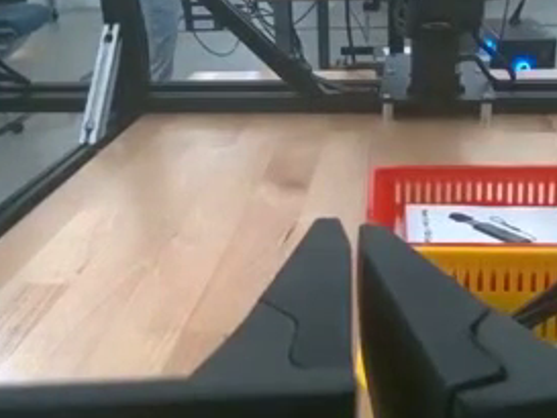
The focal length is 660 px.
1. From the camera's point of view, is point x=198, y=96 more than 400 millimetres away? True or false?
True
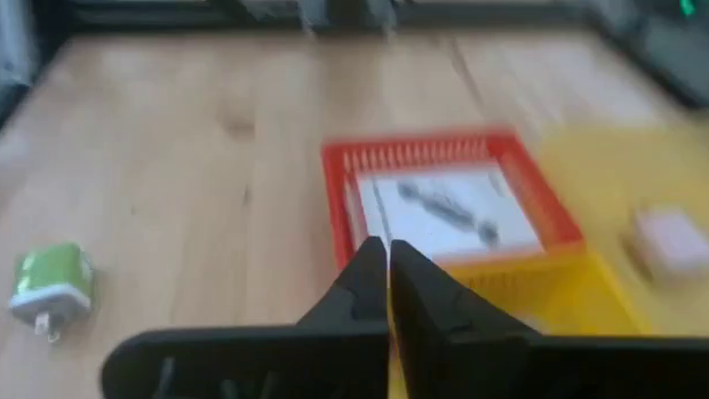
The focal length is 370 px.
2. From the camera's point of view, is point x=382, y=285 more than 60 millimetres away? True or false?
True
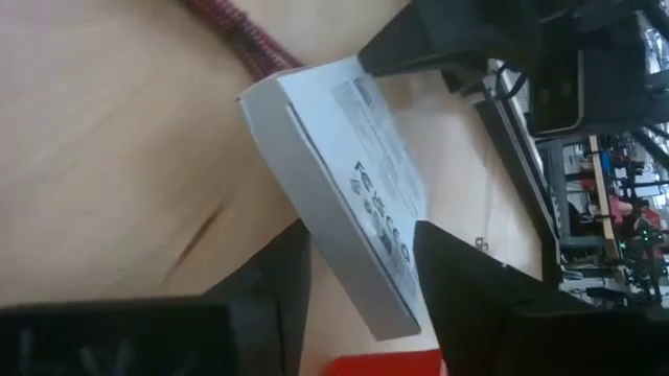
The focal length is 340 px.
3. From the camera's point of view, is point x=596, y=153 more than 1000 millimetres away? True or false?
True
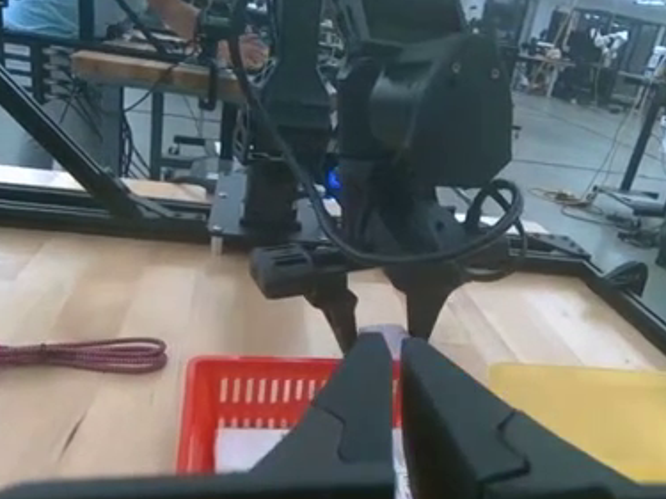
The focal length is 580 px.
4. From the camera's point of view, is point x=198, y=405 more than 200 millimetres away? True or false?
True
